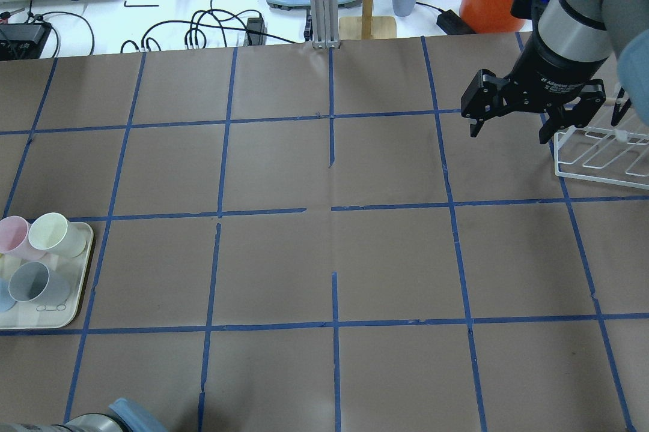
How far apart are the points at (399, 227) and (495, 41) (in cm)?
56.8
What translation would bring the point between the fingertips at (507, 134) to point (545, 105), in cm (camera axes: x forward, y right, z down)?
-8.9, 0.4, -1.6
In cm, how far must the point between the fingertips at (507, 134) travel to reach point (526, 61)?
14.8
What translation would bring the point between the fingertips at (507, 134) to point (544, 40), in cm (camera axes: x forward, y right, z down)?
-16.5, -3.7, -5.8
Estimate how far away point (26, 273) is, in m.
0.795
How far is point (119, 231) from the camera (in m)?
0.894
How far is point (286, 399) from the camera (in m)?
0.741
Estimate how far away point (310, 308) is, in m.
0.799
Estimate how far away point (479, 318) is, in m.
0.775
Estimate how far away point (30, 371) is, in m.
0.778
